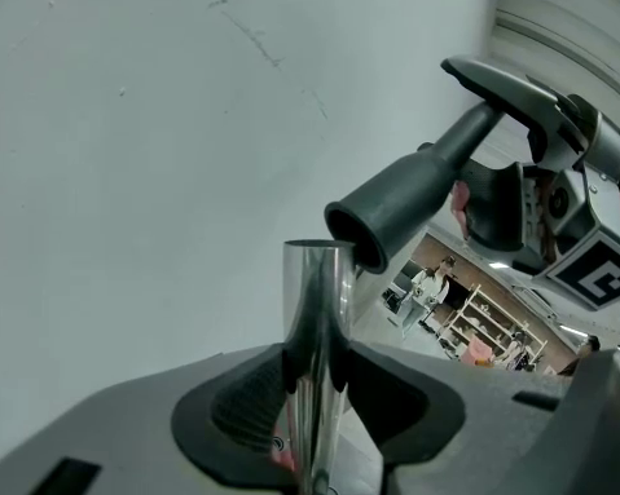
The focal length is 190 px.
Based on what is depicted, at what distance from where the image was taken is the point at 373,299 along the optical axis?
840 millimetres

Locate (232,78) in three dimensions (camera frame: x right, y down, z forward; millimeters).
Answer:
(-72, -155, 140)

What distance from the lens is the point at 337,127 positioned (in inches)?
11.03

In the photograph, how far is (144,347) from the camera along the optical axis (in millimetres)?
226

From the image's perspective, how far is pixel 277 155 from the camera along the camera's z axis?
9.29 inches

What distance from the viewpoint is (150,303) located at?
0.675ft

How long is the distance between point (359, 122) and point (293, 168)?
16.3 centimetres

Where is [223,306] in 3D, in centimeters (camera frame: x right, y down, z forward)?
(-15.7, 10.7, 32.9)

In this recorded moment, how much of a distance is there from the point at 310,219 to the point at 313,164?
0.11 metres

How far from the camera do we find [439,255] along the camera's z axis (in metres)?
4.91

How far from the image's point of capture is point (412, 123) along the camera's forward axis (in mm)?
474

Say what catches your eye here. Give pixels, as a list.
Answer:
- wand (317, 305)

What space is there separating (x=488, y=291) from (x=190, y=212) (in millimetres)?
6632

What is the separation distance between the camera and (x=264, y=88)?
0.17 m

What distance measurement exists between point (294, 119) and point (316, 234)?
0.838ft

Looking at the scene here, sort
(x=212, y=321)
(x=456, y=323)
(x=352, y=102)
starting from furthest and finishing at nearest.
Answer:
(x=456, y=323)
(x=212, y=321)
(x=352, y=102)

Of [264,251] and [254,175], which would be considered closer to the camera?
[254,175]

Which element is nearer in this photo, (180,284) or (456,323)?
(180,284)
